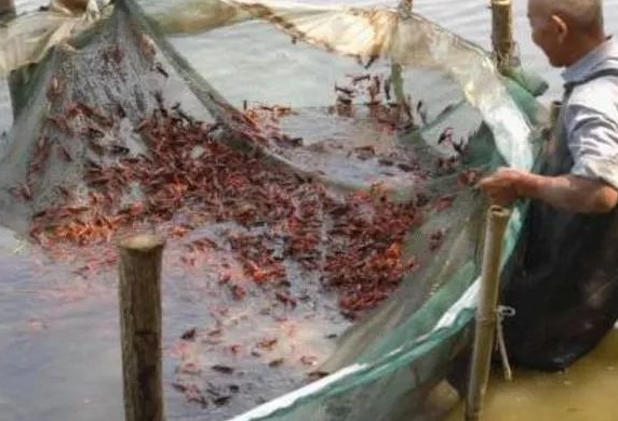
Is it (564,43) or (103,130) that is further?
(103,130)

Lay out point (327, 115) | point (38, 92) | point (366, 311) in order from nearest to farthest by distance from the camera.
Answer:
point (366, 311), point (38, 92), point (327, 115)

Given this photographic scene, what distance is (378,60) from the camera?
7.32 meters

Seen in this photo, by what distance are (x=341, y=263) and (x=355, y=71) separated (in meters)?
2.60

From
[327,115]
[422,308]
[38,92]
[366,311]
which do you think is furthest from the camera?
[327,115]

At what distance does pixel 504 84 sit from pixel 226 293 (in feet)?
6.90

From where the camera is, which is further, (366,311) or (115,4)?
(115,4)

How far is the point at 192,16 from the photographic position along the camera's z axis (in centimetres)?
691

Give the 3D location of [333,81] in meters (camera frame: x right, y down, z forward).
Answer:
(0.21, -1.09, 8.16)

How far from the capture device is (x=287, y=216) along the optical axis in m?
6.55

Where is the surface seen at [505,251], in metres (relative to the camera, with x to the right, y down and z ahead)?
(0.86, 0.18, 4.25)

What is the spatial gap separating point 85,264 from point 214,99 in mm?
1607

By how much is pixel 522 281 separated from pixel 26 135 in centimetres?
379

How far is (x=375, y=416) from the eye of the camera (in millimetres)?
3850

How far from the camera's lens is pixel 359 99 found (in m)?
8.17

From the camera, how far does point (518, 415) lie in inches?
189

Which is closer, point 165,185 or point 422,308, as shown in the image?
point 422,308

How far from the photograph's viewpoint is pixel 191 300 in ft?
19.8

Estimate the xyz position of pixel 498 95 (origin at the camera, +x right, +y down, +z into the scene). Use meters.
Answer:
(1.09, -0.66, 5.53)

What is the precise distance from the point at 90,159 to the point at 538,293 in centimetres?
353

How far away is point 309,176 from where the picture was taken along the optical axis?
677 cm

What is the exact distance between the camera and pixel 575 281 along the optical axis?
15.0 ft

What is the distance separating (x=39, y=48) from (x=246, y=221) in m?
1.91
